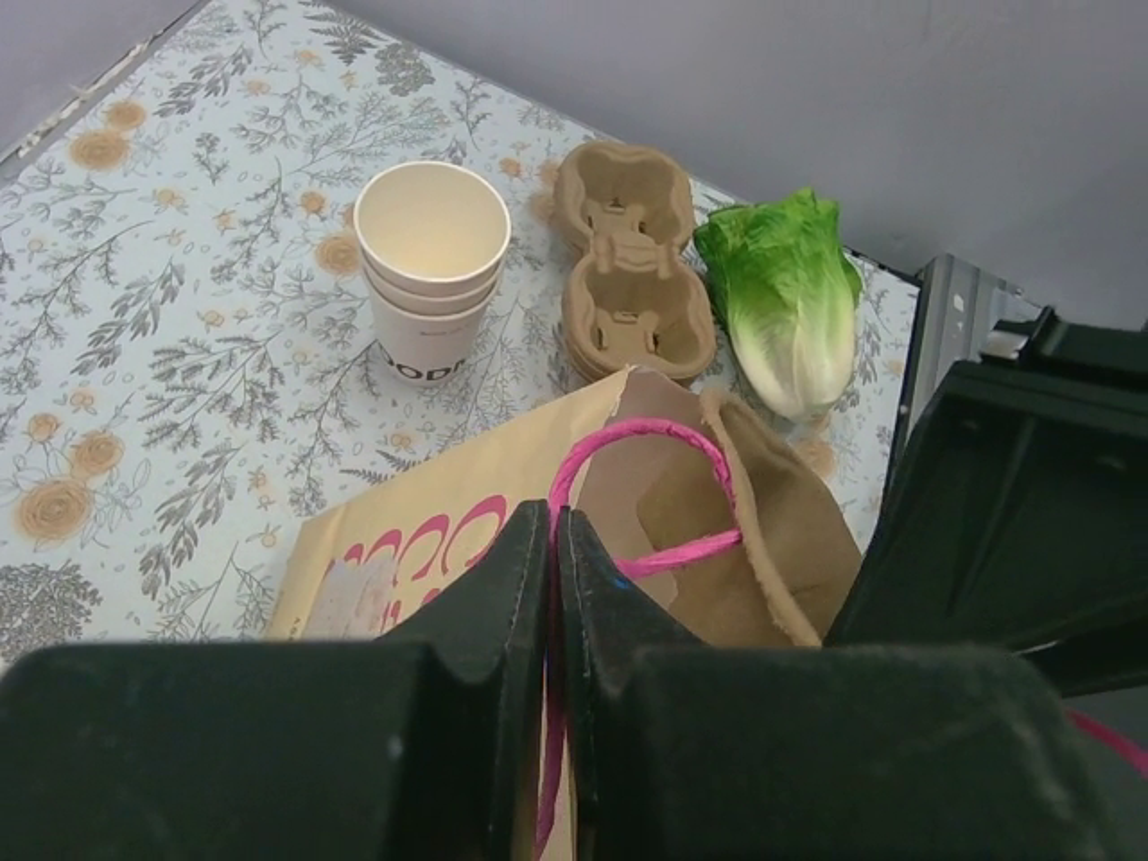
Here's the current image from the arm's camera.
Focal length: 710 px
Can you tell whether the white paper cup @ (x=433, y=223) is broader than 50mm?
Yes
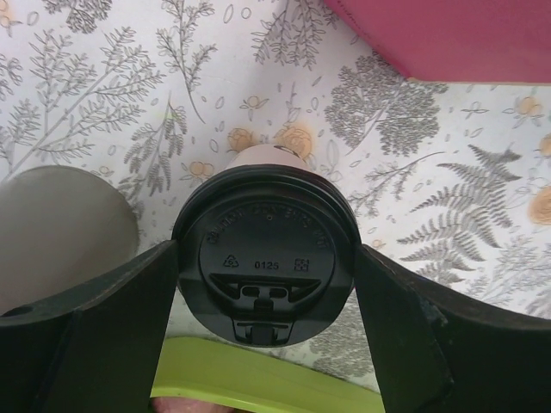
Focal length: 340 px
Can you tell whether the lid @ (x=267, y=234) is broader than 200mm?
No
